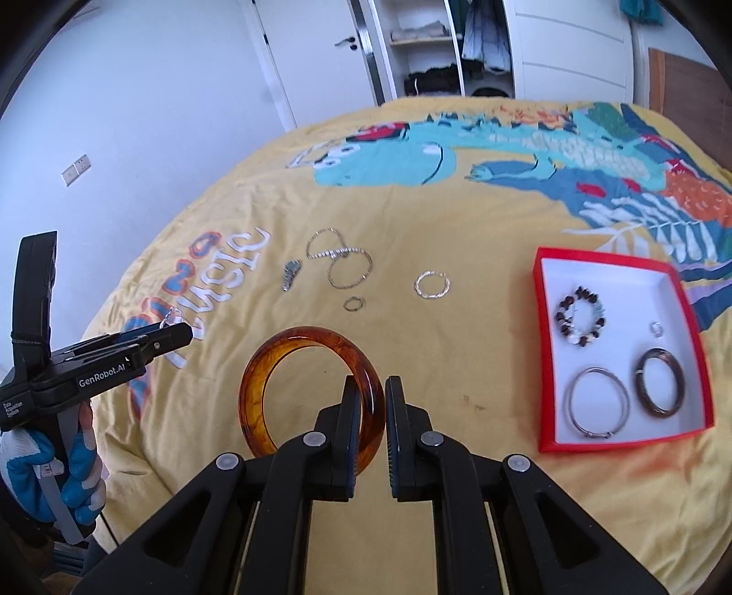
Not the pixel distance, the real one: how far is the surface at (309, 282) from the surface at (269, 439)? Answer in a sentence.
A string stretched from the surface at (309, 282) to the surface at (269, 439) would measure 257 mm.

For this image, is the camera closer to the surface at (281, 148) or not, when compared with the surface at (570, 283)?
no

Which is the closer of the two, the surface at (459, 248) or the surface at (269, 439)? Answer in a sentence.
Of the surface at (459, 248) and the surface at (269, 439), the shallower in depth is the surface at (269, 439).

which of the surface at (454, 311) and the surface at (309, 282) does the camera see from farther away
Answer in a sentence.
Of the surface at (454, 311) and the surface at (309, 282), the more remote from the camera is the surface at (309, 282).

